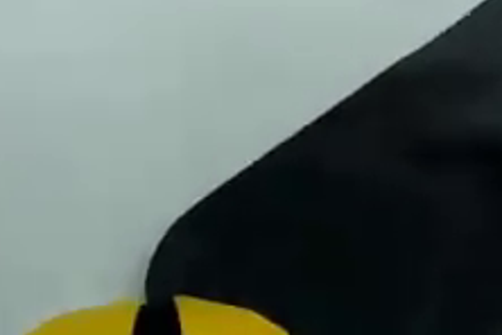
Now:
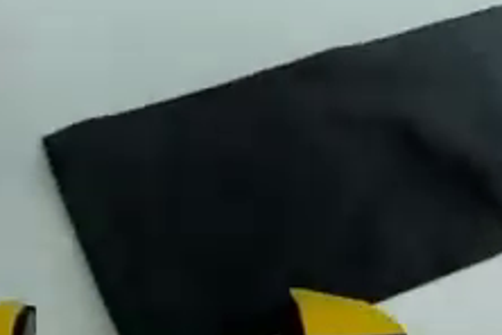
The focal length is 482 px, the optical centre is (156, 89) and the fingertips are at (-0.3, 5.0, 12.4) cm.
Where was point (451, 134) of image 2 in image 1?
out of view
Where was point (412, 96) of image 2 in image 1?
[484, 100]
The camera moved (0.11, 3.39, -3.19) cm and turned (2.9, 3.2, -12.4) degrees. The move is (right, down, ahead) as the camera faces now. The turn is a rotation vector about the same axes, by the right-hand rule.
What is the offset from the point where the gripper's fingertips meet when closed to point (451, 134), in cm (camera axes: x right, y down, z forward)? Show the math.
Match in image 1: out of view, so can't triangulate
Depth ~ 16.5 cm
Right of the camera ~ 11.7 cm
Down from the camera ~ 1.8 cm
From the fingertips = (right, down, depth) - fingertips = (11.7, 1.8, 16.5) - (-0.3, 5.0, 12.4) = (12.0, -3.2, 4.1) cm
Between the fingers? no
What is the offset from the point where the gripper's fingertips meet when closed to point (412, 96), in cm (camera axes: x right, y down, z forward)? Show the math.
Match in image 1: (484, 100)
Lens distortion: too large to triangulate
Depth ~ 18.0 cm
Right of the camera ~ 10.6 cm
Down from the camera ~ 0.3 cm
From the fingertips = (right, down, depth) - fingertips = (10.6, 0.3, 18.0) - (-0.3, 5.0, 12.4) = (10.9, -4.7, 5.6) cm
Between the fingers? no
